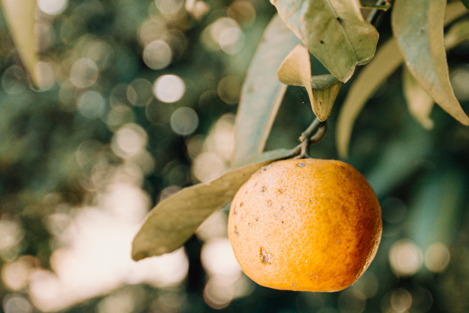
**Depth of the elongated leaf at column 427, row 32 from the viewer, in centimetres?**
28.0 cm

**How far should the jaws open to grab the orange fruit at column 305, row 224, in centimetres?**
6.5 cm

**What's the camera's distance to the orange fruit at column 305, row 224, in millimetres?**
277 mm

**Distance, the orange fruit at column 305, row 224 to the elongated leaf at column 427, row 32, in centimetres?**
9.5 cm

